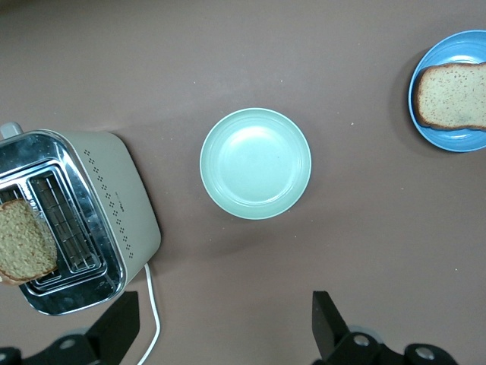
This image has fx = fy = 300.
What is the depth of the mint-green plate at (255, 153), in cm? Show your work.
Physical span ≈ 19.9 cm
Edge pixels: (255, 108), (255, 219)
Span in pixels = 219 - 108 = 111 px
Distance = focal length · physical span / span in pixels = 300 · 19.9 / 111 = 53.8 cm
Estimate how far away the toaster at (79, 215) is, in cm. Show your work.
Physical span ≈ 23.5 cm
Edge pixels: (60, 133), (100, 303)
Span in pixels = √((100 - 60)² + (303 - 133)²) = 175 px
Distance = focal length · physical span / span in pixels = 300 · 23.5 / 175 = 40.3 cm
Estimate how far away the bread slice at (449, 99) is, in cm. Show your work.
Physical span ≈ 10.9 cm
Edge pixels: (449, 63), (449, 129)
Span in pixels = 129 - 63 = 66 px
Distance = focal length · physical span / span in pixels = 300 · 10.9 / 66 = 49.5 cm
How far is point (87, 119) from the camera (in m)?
0.54
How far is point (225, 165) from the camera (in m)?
0.55
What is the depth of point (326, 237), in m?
0.57
